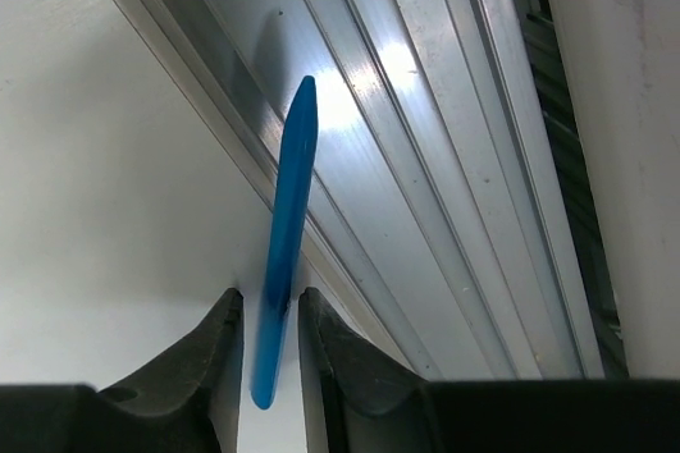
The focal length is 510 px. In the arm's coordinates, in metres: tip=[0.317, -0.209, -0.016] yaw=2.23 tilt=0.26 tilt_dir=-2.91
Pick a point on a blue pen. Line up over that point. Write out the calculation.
Blue pen: at (300, 133)
Going straight down, the gripper lands at: (269, 298)
Error right in the picture ≈ 0.007 m
Error up in the picture ≈ 0.054 m
Picture right, in the arm's axes = (cos(yaw), sin(yaw)) = (cos(2.23), sin(2.23)) = (-0.612, 0.790)
Picture up, in the arm's axes = (-sin(yaw), cos(yaw)) = (-0.790, -0.612)
Move = error right × picture right + error up × picture up = 0.007 × (-0.612, 0.790) + 0.054 × (-0.790, -0.612) = (-0.047, -0.028) m
New position = tip + move = (0.317, -0.209) + (-0.047, -0.028) = (0.270, -0.237) m
Length of the move = √((-0.047)² + (-0.028)²) = 0.055 m
Lined up to begin with (within 0.02 m)? 0.055 ≥ 0.02, so no
